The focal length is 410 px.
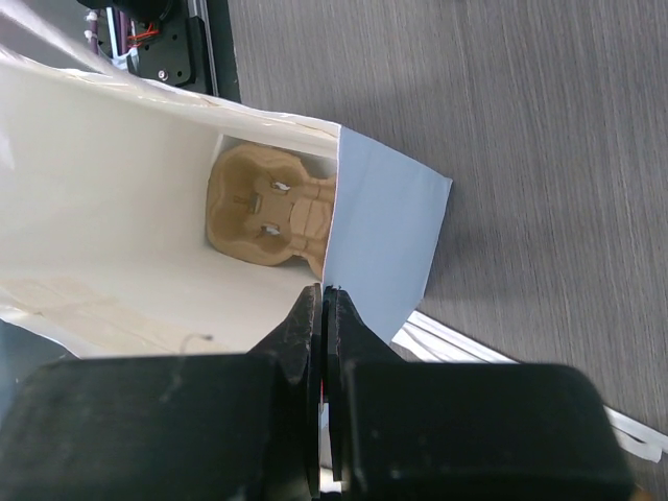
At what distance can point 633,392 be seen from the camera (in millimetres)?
325

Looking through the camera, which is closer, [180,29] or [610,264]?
[610,264]

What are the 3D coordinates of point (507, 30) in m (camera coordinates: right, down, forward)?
(0.143, -0.183, 0.337)

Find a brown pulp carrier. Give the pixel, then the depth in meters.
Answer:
(266, 208), 0.366 meters

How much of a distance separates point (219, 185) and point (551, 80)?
288 millimetres

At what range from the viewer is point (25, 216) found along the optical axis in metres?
0.231

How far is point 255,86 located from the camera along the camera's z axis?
1.387 feet

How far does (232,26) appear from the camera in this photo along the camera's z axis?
16.82 inches

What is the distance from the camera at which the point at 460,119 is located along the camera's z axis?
355mm

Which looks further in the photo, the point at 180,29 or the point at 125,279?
the point at 180,29

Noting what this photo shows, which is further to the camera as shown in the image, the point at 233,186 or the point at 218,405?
the point at 233,186

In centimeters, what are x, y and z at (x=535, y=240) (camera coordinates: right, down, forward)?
(16.8, -0.8, 34.1)

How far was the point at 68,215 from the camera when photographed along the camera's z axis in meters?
0.250

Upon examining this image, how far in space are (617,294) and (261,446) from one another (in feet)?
1.214

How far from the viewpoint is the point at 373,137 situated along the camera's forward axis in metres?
0.383

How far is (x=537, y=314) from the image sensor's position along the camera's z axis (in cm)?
34.5

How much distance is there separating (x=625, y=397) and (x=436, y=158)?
0.250 meters

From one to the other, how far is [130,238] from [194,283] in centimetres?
5.7
